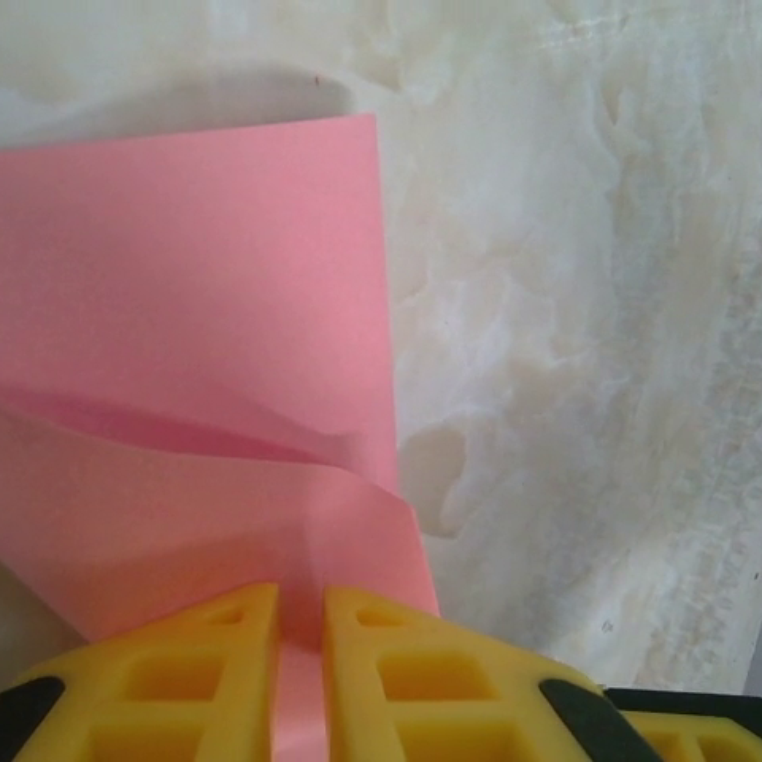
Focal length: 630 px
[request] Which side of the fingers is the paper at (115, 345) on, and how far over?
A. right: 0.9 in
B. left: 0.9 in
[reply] B. left: 0.9 in
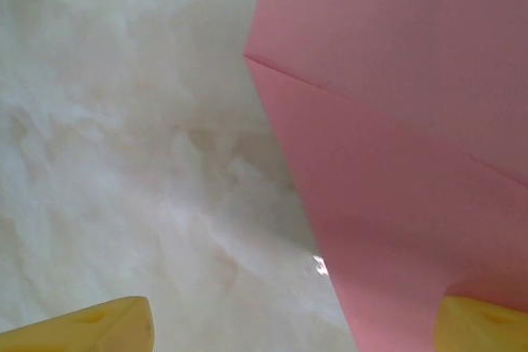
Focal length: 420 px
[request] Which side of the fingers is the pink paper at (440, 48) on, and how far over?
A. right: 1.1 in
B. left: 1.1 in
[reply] A. right: 1.1 in
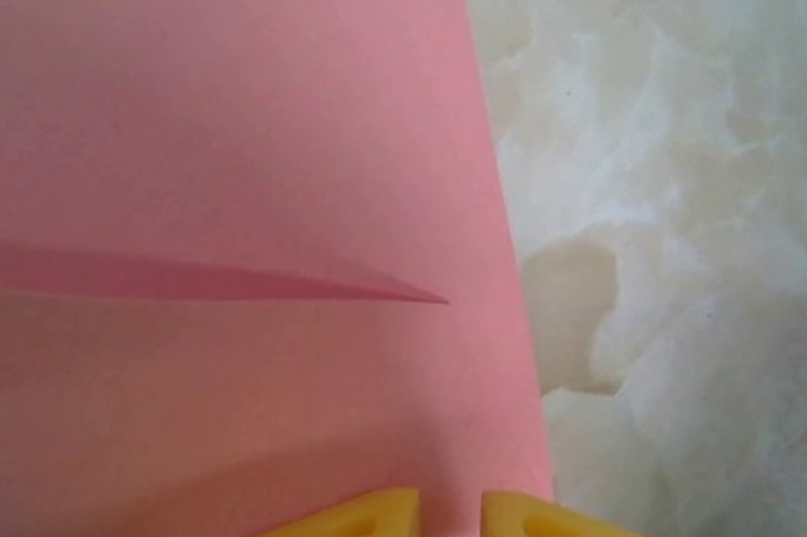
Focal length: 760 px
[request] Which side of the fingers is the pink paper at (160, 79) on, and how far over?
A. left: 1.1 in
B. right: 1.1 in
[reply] A. left: 1.1 in
